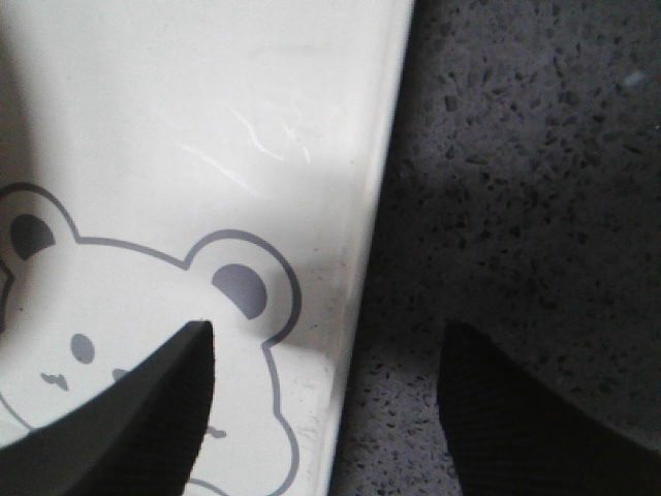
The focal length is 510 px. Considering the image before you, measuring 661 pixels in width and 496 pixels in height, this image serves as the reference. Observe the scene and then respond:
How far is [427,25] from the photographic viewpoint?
0.113 m

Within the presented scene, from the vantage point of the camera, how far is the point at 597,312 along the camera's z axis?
12.1 centimetres

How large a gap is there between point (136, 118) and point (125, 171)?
1.6 cm

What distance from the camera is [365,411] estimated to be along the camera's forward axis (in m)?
0.148

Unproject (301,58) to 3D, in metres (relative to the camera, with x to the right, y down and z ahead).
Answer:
(-0.007, -0.042, 0.122)

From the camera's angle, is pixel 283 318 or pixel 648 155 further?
pixel 283 318

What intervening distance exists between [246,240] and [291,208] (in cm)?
1.7

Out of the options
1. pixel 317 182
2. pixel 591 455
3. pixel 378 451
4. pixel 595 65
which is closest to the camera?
pixel 591 455

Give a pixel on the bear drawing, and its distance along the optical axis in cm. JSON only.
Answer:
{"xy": [156, 311], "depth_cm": 15.5}

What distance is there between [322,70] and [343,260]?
4.7 centimetres

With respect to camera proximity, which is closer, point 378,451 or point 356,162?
point 356,162

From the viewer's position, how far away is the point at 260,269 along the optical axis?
5.57 inches

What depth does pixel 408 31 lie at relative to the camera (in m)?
0.114

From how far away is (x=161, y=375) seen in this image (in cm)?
8.9

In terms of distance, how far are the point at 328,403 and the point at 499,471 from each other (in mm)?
62

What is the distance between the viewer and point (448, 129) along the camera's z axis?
0.119 meters

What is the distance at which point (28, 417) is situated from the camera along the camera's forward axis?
182 millimetres

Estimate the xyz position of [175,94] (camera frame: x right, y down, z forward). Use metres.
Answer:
(-0.041, -0.036, 0.134)
